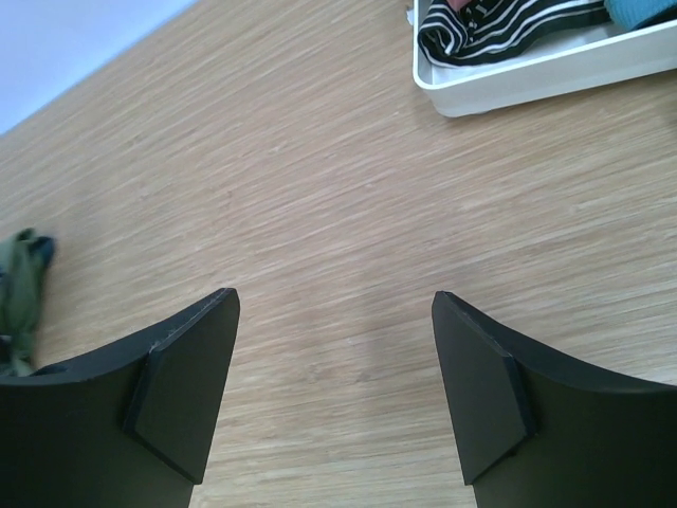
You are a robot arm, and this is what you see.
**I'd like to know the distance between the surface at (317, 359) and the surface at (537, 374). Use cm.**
roughly 19.7 cm

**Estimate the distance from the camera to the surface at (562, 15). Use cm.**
roughly 21.1 cm

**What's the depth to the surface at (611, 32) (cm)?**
roughly 21.6 cm

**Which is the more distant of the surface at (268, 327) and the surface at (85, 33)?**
the surface at (85, 33)

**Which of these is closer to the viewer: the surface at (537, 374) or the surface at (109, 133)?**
the surface at (537, 374)

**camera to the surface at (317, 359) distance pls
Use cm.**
roughly 26.1 cm

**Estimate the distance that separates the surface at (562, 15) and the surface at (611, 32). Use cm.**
roughly 3.0 cm

